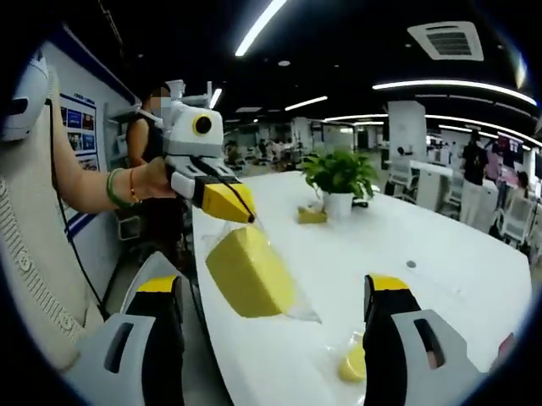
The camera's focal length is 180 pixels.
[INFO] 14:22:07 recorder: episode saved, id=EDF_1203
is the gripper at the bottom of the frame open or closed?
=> It's open, with its two jaws spread wide apart.
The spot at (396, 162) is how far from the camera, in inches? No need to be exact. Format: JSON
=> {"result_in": 111}
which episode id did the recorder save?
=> The saved episode id is EDF_1203.
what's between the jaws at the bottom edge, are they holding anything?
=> They don't appear to be gripping anything.
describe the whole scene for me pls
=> It's an open-plan office with a dark ceiling and strip lights, seen through a fisheye lens. A long white table holds a leafy potted plant and some yellow items, with a person on the left holding a gripper device. More people, desks and chairs are in the background.
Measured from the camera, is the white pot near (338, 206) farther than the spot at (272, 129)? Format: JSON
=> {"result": false}
